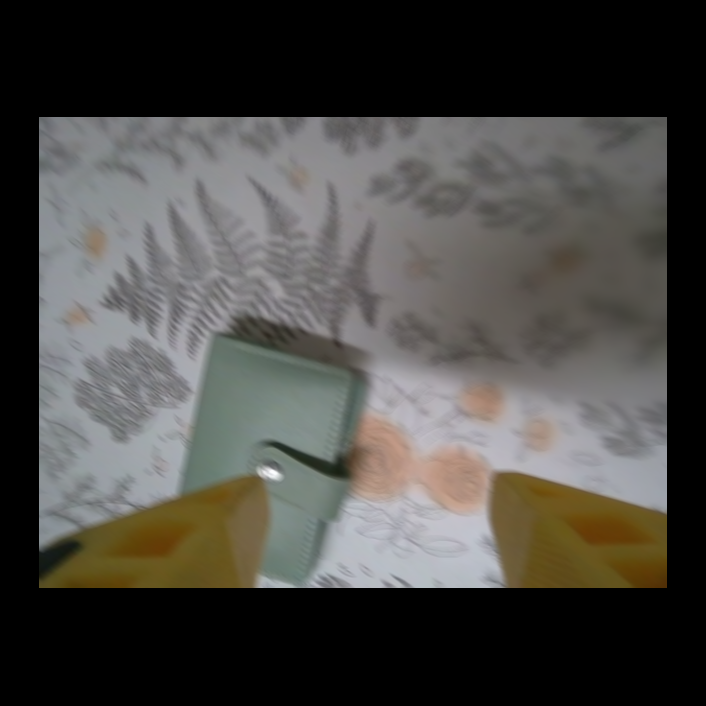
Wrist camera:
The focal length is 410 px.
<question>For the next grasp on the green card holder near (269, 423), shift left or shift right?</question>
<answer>Going by the photo, left.</answer>
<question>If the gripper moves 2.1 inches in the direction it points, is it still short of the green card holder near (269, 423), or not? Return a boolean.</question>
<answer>true</answer>
